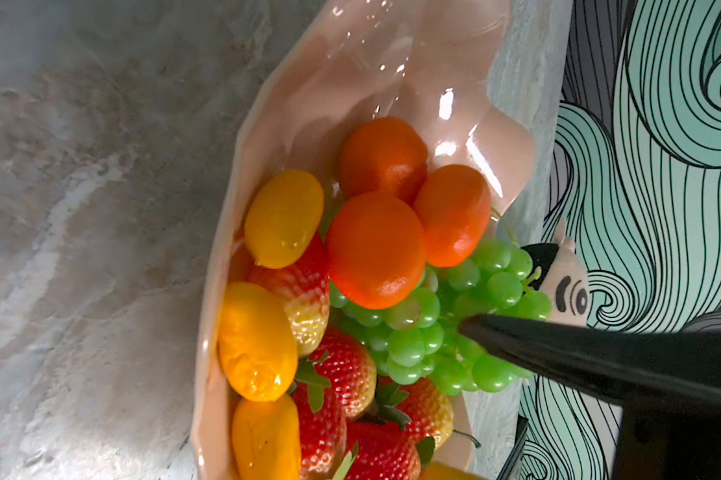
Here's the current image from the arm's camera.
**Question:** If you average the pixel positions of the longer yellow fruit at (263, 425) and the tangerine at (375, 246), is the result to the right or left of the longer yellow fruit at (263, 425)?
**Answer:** right

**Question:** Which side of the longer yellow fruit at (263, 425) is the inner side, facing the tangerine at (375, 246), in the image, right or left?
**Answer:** right

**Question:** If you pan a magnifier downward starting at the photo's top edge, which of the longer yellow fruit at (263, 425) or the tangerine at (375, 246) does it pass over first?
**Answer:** the tangerine

